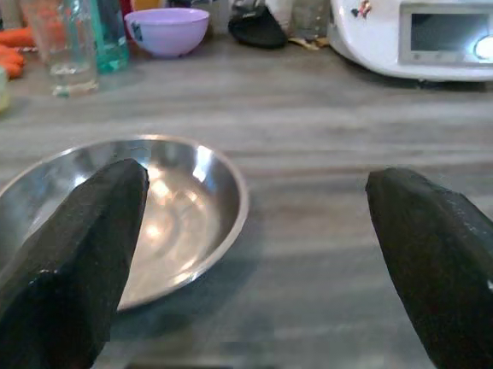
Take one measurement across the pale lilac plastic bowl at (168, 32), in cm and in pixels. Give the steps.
True size: about 12.0 cm
Endpoints: (130, 32), (204, 32)
Size in the image = 204 - 130 = 74 px
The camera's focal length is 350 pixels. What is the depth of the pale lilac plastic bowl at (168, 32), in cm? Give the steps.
Distance = focal length * true size / size in the image = 350 * 12.0 / 74 = 56.8 cm
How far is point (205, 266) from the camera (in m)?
0.167
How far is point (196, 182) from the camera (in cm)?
24.5
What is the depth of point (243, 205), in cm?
20.3
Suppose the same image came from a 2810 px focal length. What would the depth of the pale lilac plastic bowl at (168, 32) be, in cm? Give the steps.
Distance = focal length * true size / size in the image = 2810 * 12.0 / 74 = 455.7 cm
